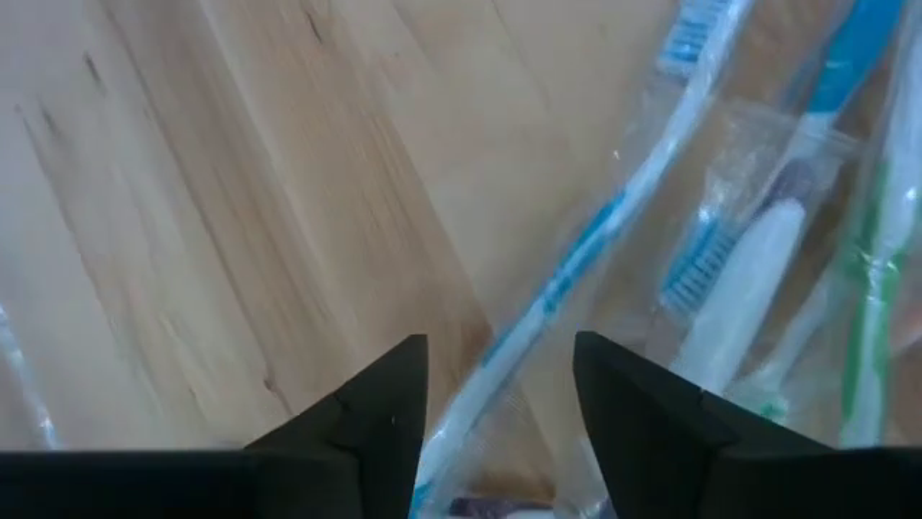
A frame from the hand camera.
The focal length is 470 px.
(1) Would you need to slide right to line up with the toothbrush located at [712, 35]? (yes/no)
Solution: Yes.
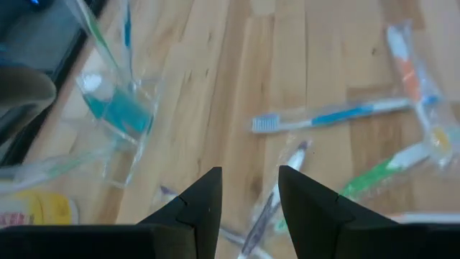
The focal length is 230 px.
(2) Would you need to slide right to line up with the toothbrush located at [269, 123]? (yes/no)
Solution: Yes.
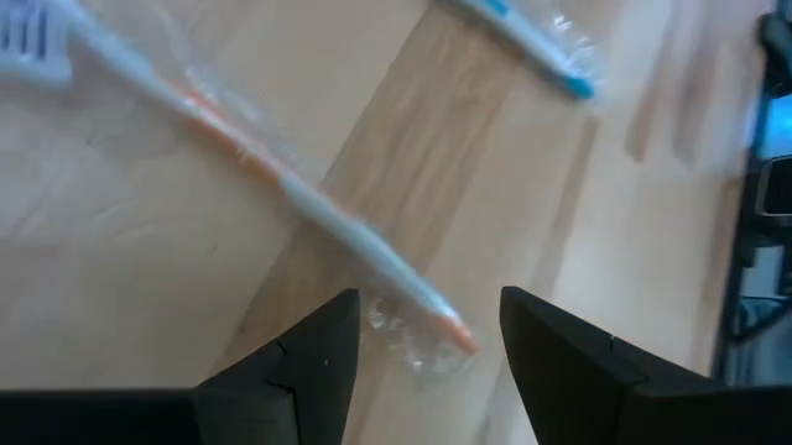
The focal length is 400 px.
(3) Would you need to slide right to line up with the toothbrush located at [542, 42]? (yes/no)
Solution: Yes.
